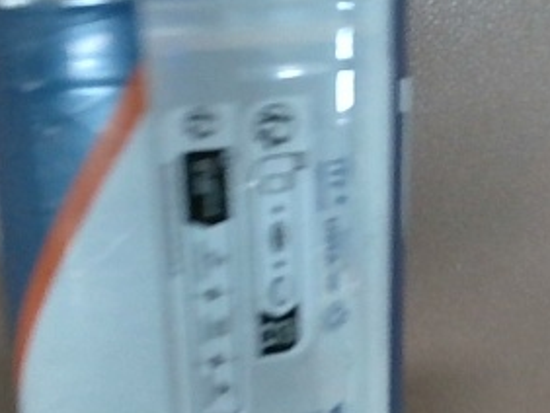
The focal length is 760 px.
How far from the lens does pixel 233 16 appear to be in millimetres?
104

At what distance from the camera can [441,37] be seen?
164mm

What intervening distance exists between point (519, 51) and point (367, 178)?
6.3 centimetres

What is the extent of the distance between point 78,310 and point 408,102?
8.2cm

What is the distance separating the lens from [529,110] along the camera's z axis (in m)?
0.17

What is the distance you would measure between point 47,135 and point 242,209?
30mm

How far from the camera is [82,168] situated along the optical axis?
106mm

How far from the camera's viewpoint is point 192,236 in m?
0.11

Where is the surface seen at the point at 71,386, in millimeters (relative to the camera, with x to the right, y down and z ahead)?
(-32, 28, 114)

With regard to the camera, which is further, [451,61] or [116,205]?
[451,61]

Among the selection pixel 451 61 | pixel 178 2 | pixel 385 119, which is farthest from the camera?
pixel 451 61

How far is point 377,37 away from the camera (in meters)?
0.13

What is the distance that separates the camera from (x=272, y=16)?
0.348 ft

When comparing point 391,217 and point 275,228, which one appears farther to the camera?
point 391,217

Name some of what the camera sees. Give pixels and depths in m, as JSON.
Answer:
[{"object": "can", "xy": [194, 306], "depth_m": 0.110}]

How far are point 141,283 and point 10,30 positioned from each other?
0.133 feet

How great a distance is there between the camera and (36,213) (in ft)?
0.36

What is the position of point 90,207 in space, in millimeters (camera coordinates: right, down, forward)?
(-26, 0, 107)
